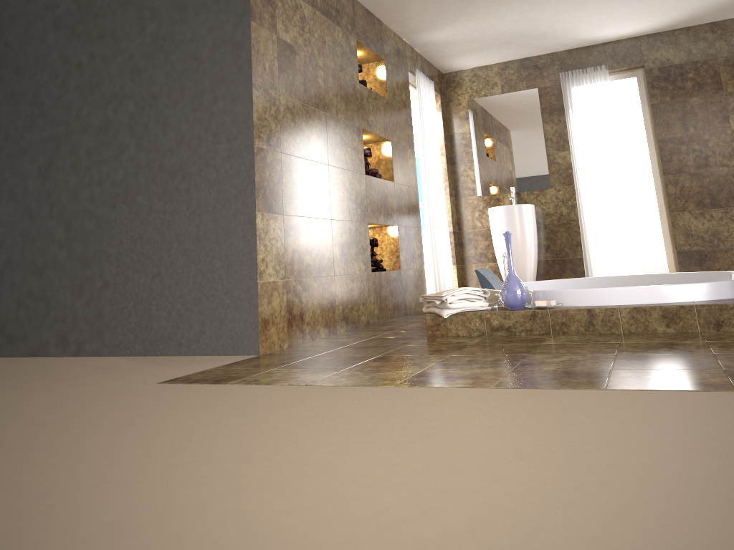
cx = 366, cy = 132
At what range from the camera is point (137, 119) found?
12.1 feet

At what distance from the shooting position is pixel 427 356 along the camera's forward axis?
2657mm

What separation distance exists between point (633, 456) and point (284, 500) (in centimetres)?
67

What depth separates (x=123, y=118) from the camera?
374cm

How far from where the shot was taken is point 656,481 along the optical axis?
3.48 ft

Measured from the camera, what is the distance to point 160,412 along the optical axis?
1.90 metres

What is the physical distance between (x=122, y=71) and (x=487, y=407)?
303cm

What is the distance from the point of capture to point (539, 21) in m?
5.68

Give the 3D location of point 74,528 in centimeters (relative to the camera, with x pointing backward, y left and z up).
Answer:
(-103, 48, -66)

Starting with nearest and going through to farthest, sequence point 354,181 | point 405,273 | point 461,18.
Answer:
1. point 354,181
2. point 405,273
3. point 461,18

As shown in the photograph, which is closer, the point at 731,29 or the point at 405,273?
the point at 405,273

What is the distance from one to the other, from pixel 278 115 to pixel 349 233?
1083 millimetres

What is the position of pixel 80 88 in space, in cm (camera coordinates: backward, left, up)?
(-394, 182, 28)

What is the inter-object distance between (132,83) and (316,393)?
2.43 metres

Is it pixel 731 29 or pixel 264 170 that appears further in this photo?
pixel 731 29

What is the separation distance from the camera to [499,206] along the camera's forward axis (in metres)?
6.10

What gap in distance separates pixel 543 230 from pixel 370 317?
105 inches

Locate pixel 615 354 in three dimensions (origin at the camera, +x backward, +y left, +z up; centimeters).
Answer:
(-239, -96, -86)

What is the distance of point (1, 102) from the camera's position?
4237 millimetres

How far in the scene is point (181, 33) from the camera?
3.67 m

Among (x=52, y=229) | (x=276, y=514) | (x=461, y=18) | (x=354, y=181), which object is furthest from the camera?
(x=461, y=18)

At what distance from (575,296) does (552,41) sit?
358 cm

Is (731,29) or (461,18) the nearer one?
(461,18)
